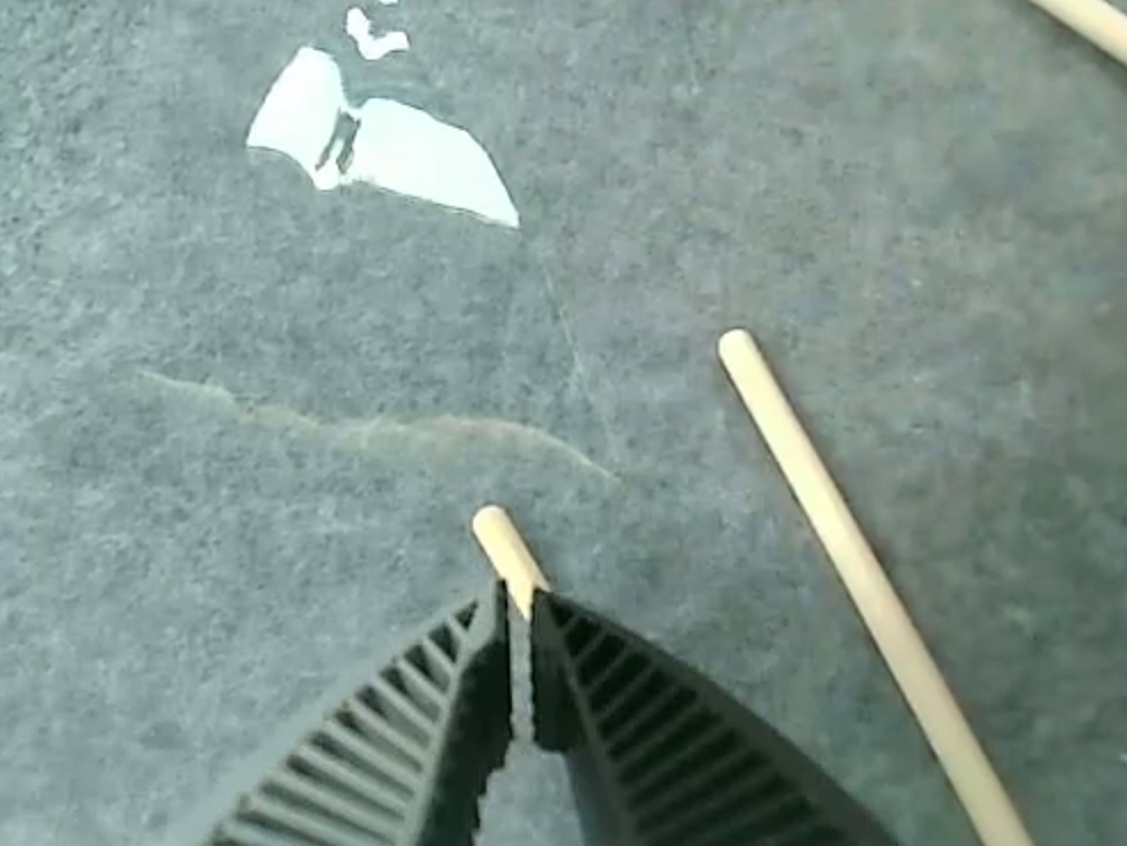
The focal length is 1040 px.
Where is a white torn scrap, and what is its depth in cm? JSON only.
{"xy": [385, 145], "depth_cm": 17.5}
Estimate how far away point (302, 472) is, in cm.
16.6
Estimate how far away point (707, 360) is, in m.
0.162
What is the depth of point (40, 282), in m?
0.176
